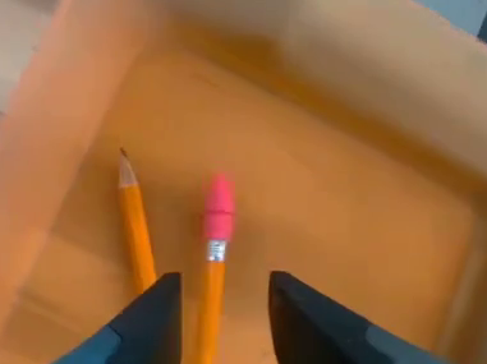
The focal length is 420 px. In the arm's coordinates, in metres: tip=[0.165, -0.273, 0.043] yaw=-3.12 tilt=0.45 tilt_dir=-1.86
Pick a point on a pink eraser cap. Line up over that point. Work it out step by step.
Pink eraser cap: at (219, 215)
Going straight down, the gripper lands at: (204, 277)
Offset right in the picture ≈ 0.005 m
Offset up in the picture ≈ 0.022 m
Picture right, in the arm's axes = (cos(yaw), sin(yaw)) = (cos(-3.12), sin(-3.12)) = (-1.000, -0.022)
Picture up, in the arm's axes = (-sin(yaw), cos(yaw)) = (0.022, -1.000)
Move = offset right × picture right + offset up × picture up = 0.005 × (-1.000, -0.022) + 0.022 × (0.022, -1.000) = (-0.005, -0.022) m
Target = tip + move = (0.165, -0.273) + (-0.005, -0.022) = (0.160, -0.295) m
Distance to move = √((-0.005)² + (-0.022)²) = 0.023 m
Already lined up (within 0.02 m)? 0.023 ≥ 0.02, so no
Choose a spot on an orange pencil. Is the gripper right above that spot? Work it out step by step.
Orange pencil: at (139, 248)
Going straight down, the gripper lands at: (204, 277)
Offset right in the picture ≈ -0.024 m
Offset up in the picture ≈ 0.011 m
Picture right, in the arm's axes = (cos(yaw), sin(yaw)) = (cos(-3.12), sin(-3.12)) = (-1.000, -0.022)
Picture up, in the arm's axes = (-sin(yaw), cos(yaw)) = (0.022, -1.000)
Move = offset right × picture right + offset up × picture up = -0.024 × (-1.000, -0.022) + 0.011 × (0.022, -1.000) = (0.024, -0.010) m
Target = tip + move = (0.165, -0.273) + (0.024, -0.010) = (0.189, -0.283) m
Distance to move = √(0.024² + (-0.010)²) = 0.026 m
Lined up (within 0.02 m)? 0.026 ≥ 0.02, so no
